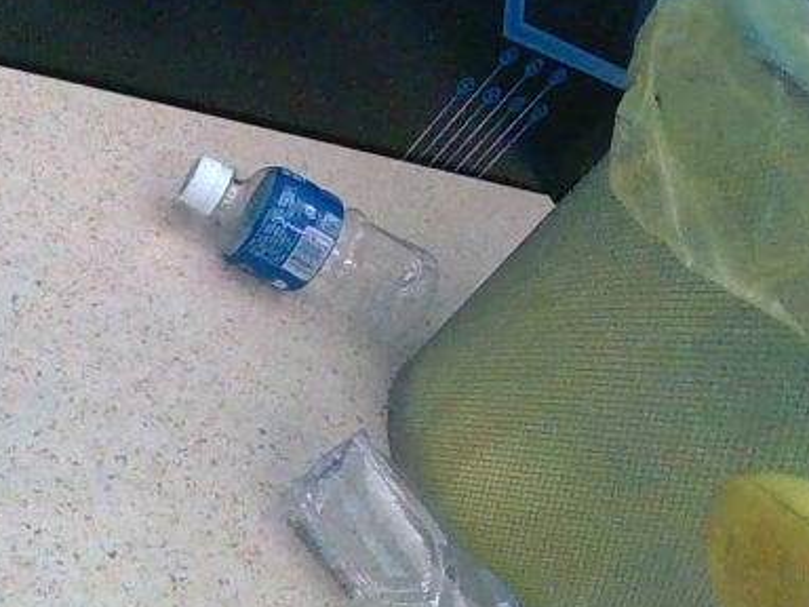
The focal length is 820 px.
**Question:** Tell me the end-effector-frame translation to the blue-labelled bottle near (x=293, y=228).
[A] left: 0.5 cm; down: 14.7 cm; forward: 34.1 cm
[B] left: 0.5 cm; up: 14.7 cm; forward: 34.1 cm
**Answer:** [A] left: 0.5 cm; down: 14.7 cm; forward: 34.1 cm

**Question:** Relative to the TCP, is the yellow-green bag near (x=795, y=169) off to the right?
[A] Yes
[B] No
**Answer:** [A] Yes

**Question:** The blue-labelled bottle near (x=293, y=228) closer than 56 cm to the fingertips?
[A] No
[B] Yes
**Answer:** [B] Yes

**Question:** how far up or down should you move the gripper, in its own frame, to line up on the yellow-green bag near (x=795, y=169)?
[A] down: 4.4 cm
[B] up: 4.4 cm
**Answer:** [A] down: 4.4 cm

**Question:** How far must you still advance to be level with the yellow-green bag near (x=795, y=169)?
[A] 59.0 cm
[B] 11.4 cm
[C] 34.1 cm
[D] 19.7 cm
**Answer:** [D] 19.7 cm

